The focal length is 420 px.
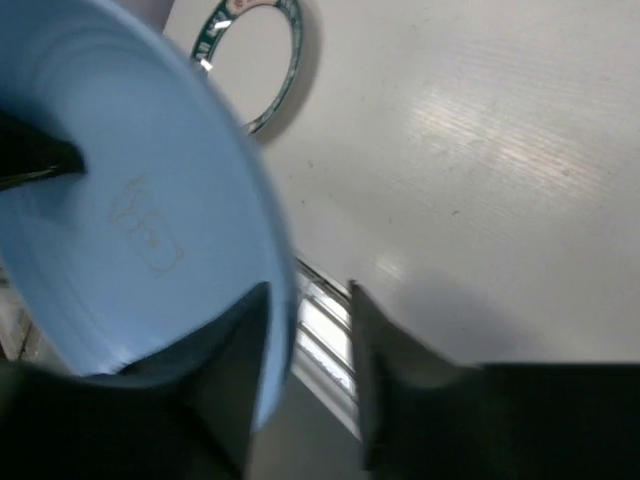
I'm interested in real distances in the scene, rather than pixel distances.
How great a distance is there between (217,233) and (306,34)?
0.373m

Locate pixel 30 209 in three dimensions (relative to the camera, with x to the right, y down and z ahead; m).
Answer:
(-0.161, -0.017, 0.229)

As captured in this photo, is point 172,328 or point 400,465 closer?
point 400,465

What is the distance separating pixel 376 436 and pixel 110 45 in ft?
0.529

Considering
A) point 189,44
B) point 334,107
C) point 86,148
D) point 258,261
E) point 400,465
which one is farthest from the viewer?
point 189,44

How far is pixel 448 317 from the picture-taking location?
331mm

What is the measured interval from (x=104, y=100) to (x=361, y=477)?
351 millimetres

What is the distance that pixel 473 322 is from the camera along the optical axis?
0.319m

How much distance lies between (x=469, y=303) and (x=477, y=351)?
1.46 inches

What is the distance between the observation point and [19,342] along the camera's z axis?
0.885m

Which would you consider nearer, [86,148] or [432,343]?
[86,148]

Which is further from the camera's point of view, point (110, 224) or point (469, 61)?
point (469, 61)

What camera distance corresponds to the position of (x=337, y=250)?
40.3 centimetres

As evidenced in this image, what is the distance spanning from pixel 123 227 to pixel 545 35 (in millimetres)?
322

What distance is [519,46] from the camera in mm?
318

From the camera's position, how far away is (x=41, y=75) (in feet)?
0.585

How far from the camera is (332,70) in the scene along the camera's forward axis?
429mm

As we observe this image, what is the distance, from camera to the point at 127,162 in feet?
0.600

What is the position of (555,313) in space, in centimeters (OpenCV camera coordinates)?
(16.4, 5.2, 28.6)

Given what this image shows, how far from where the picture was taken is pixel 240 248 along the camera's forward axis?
0.157 m

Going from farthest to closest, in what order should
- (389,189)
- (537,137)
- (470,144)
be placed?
(389,189)
(470,144)
(537,137)

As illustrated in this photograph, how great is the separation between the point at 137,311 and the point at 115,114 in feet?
0.322

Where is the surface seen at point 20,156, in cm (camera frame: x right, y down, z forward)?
(-14.1, -3.9, 19.4)
